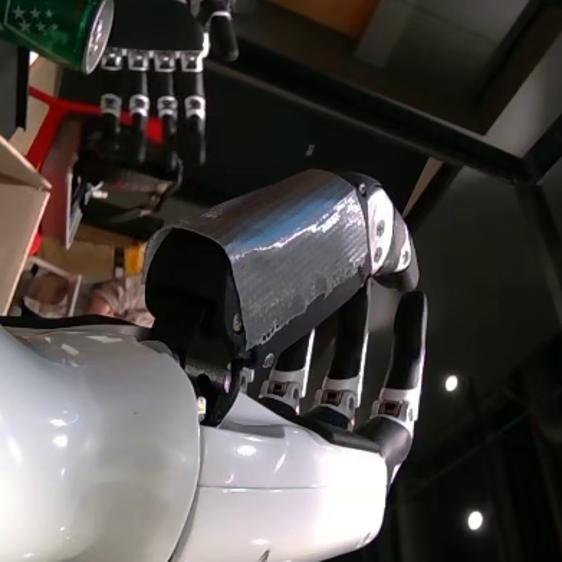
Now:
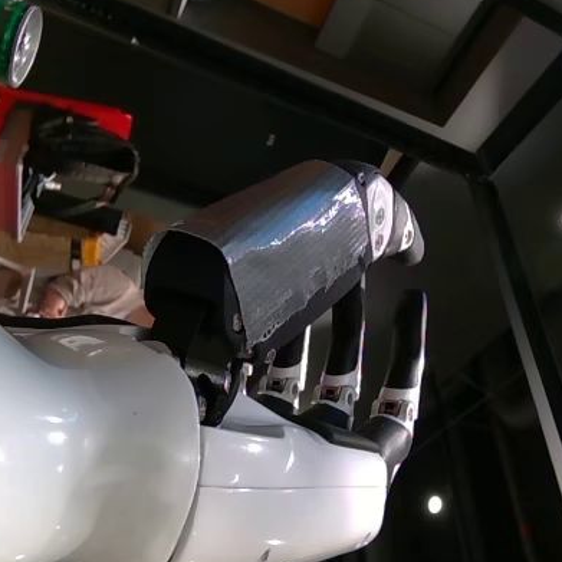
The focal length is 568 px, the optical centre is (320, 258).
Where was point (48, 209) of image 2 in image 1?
[94, 217]
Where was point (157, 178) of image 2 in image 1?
[199, 188]
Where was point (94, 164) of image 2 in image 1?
[139, 173]
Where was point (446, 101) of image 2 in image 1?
[488, 108]
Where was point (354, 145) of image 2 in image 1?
[393, 154]
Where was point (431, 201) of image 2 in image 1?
[472, 211]
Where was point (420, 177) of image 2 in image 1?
[460, 186]
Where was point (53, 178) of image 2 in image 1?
[100, 187]
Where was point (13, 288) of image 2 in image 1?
[60, 294]
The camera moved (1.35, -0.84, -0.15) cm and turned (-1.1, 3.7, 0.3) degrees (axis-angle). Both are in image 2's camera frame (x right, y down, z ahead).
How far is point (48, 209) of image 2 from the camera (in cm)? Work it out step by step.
Match in image 1: (94, 217)
Lens distortion: small
Corrected for the turn = (94, 217) rotated by (1.1, -3.7, -0.3) degrees = (50, 206)
Parallax in y = 206 - 209 = -3 px, too small to triangulate
Depth ≈ 223.1 cm
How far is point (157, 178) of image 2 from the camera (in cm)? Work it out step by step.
Match in image 1: (199, 188)
Lens distortion: small
Corrected for the turn = (199, 188) rotated by (1.1, -3.7, -0.3) degrees = (159, 176)
Parallax in x = 159 - 157 = 2 px, too small to triangulate
Depth ≈ 363.1 cm
